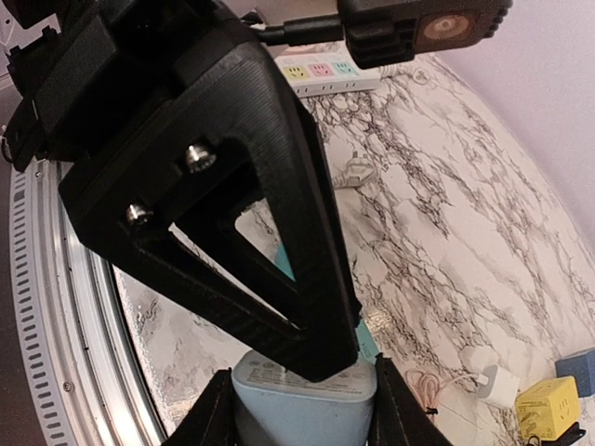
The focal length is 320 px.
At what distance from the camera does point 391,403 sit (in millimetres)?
69

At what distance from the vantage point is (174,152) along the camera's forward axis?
2.54 inches

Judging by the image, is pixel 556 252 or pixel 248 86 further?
pixel 556 252

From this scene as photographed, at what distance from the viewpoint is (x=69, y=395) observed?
23.2 cm

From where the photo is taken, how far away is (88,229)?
0.070m

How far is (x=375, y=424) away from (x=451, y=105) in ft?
1.946

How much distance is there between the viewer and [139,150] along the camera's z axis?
64 millimetres

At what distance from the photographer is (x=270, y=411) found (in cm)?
7.7

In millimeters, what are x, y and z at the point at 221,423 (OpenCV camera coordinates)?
(-19, 55, 74)

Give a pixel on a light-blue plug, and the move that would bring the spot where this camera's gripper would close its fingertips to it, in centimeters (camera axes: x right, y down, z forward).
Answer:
(302, 413), offset (0.2, -0.1, -1.8)

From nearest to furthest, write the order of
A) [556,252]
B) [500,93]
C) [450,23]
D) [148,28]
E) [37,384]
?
[148,28], [450,23], [37,384], [556,252], [500,93]

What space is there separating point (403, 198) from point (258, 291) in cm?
33.1

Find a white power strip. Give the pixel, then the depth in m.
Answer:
[321, 75], 0.452 m

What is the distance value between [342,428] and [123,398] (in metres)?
0.267

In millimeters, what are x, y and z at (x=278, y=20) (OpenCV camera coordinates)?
(-4, -62, 86)

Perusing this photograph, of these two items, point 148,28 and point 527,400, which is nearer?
point 148,28

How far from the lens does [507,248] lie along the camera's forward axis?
38.8cm

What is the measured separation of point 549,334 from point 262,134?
493mm

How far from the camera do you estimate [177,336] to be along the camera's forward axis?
28.3 centimetres
